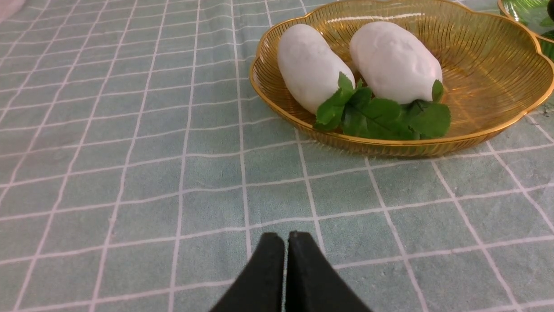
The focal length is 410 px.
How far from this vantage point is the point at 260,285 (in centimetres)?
8.5

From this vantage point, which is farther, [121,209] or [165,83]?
[165,83]

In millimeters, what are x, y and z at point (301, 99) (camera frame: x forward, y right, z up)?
(337, 20, 47)

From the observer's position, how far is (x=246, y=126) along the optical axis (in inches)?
14.30

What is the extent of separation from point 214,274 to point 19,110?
0.307m

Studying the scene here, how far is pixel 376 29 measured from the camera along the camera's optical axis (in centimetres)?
36.4

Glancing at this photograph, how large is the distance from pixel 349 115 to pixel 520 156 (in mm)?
130

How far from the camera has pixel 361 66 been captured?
363mm

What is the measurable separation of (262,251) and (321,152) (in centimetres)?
23.0

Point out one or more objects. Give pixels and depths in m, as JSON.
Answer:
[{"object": "yellow plate", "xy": [495, 80], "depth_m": 0.370}, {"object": "radishes", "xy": [311, 67], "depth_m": 0.328}]

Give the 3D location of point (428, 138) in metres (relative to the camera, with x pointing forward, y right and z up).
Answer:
(0.280, 0.104, 0.012)

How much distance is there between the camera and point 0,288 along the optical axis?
0.259 m

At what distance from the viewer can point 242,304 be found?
78 mm

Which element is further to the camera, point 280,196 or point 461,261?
point 280,196

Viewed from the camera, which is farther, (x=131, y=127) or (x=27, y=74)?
(x=27, y=74)

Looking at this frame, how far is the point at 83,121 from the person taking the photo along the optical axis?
0.393 m

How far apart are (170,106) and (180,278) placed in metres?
0.197

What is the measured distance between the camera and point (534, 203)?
270 millimetres
